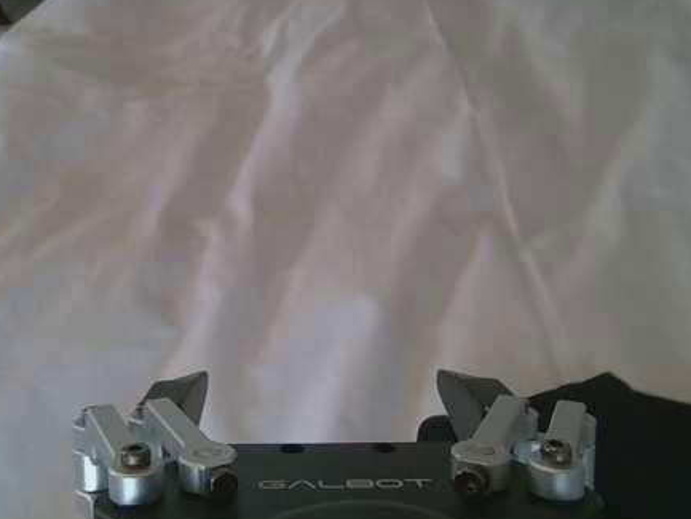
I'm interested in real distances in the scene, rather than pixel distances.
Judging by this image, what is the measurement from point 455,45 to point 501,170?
24.7cm

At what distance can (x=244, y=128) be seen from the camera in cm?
53.1

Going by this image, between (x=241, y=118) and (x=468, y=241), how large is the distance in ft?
0.783

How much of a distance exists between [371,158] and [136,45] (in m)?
0.338

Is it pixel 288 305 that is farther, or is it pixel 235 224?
pixel 235 224

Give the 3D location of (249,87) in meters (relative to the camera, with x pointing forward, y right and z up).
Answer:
(0.600, -0.093, 0.167)

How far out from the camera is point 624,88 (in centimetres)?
63.5

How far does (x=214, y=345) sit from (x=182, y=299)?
0.041m

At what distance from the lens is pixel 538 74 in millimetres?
653

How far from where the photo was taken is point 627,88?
635mm

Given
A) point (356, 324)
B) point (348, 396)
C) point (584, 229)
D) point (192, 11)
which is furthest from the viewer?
point (192, 11)

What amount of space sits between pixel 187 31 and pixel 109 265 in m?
0.438

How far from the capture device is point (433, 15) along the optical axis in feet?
2.469

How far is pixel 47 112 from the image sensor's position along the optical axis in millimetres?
502

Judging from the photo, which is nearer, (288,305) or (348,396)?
(348,396)

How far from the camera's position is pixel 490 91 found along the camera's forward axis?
1.961ft

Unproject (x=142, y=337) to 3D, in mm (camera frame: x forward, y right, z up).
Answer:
(345, -113, -44)

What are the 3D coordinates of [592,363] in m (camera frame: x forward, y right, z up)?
(0.344, 0.129, -0.054)

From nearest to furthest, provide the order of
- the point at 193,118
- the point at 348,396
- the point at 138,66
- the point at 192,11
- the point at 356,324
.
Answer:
the point at 348,396
the point at 356,324
the point at 193,118
the point at 138,66
the point at 192,11

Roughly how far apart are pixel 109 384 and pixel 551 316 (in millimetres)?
246

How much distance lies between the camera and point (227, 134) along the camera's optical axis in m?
0.521

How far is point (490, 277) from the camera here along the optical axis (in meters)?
0.393
